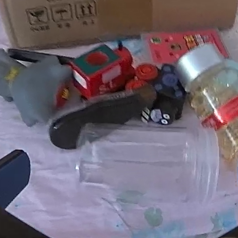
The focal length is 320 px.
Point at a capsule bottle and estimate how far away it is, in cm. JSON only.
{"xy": [224, 105], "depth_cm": 21.6}
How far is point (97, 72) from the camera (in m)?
0.24
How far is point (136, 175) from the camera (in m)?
0.23
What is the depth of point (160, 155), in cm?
24.3
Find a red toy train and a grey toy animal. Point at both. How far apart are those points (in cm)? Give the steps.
Red toy train: at (102, 72), depth ~ 24.3 cm
Grey toy animal: at (27, 85), depth ~ 24.3 cm
Offset in the image plane ~ 6.1 cm
Depth offset = 24.3 - 24.3 = 0.0 cm
Total distance = sqrt(offset in the image plane**2 + depth offset**2) = sqrt(6.1**2 + 0.0**2) = 6.1 cm
